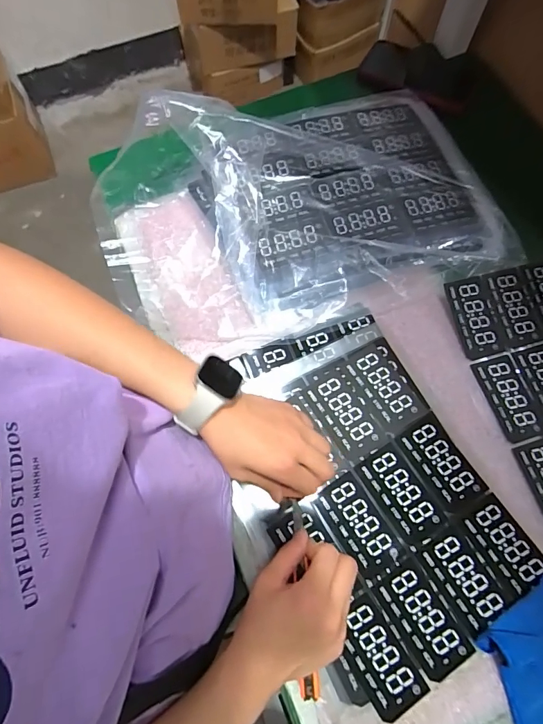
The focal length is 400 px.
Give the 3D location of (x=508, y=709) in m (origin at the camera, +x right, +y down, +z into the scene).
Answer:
(0.203, 0.298, 0.346)

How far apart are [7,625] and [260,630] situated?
0.684 ft

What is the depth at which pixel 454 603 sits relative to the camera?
0.369 metres

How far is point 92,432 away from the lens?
0.742ft

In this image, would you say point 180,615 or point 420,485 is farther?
point 420,485

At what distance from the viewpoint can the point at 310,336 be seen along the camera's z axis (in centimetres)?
45.6

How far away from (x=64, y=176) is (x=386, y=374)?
5.007ft

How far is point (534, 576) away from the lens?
0.371 metres

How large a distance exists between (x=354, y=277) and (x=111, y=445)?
0.323 metres

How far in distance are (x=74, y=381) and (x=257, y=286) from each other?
0.267 meters

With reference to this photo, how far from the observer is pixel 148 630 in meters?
0.260

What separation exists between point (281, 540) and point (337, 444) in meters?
0.109

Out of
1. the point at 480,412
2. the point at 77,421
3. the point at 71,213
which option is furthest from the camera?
the point at 71,213

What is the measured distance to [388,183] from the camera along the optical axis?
502 mm

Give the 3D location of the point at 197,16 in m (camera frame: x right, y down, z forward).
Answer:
(-0.235, -1.091, 1.276)

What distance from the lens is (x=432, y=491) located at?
1.312 ft

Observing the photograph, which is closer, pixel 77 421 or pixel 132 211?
pixel 77 421

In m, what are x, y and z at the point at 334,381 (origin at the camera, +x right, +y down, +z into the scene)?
(0.068, 0.021, 0.436)

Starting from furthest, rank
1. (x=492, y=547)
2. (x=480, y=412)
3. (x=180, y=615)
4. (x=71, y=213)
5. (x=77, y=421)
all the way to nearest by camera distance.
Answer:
(x=71, y=213), (x=480, y=412), (x=492, y=547), (x=180, y=615), (x=77, y=421)

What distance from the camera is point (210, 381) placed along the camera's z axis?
33.1 centimetres

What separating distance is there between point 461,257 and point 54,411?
446 millimetres

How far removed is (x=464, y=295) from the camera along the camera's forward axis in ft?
1.484

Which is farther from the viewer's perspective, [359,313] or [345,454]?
[359,313]
